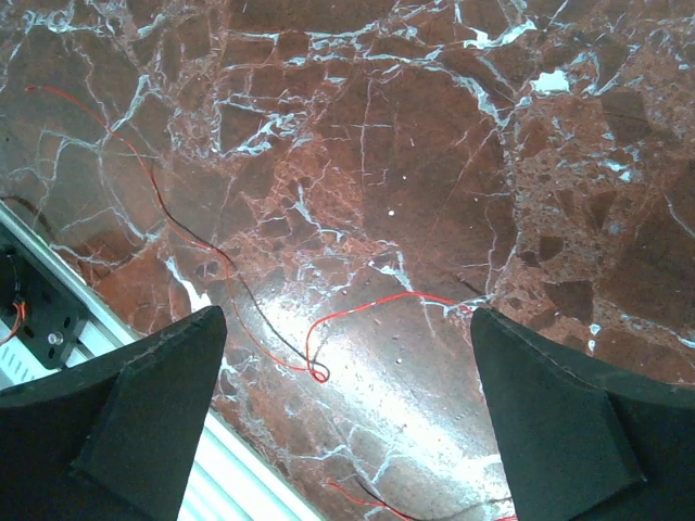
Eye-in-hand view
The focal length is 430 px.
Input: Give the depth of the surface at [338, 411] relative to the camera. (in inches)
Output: 11.7 inches.
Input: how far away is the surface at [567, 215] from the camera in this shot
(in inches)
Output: 9.8 inches.
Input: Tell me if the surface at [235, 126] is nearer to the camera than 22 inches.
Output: Yes.
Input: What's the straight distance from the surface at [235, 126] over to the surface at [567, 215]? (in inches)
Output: 9.6 inches.
